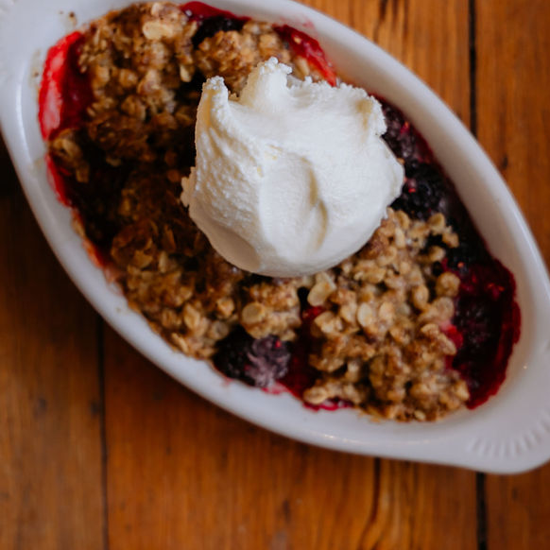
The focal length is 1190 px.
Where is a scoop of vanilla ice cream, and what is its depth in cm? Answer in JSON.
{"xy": [289, 172], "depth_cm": 31.5}
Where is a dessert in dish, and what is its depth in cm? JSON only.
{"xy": [229, 312], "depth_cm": 34.0}
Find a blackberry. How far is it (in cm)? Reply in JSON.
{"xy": [252, 358], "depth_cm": 34.5}
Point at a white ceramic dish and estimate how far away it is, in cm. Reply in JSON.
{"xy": [487, 197], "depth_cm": 34.4}
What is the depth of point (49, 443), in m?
0.392
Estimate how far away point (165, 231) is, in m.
0.341
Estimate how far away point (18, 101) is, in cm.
34.3
